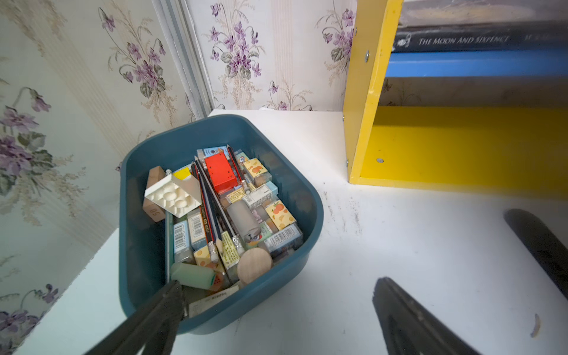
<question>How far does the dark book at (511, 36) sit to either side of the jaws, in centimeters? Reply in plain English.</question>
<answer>Taken left-right from the claw, the dark book at (511, 36) is located 19.0 cm right.</answer>
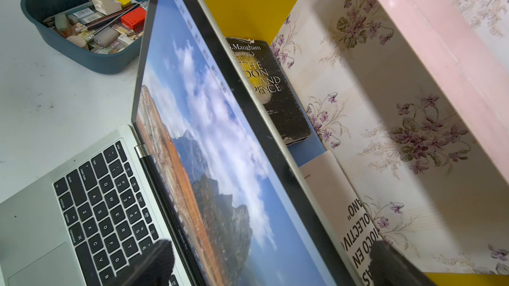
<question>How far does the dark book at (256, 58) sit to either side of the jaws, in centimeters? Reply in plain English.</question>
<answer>Taken left-right from the claw, the dark book at (256, 58) is located 2.5 cm left.</answer>
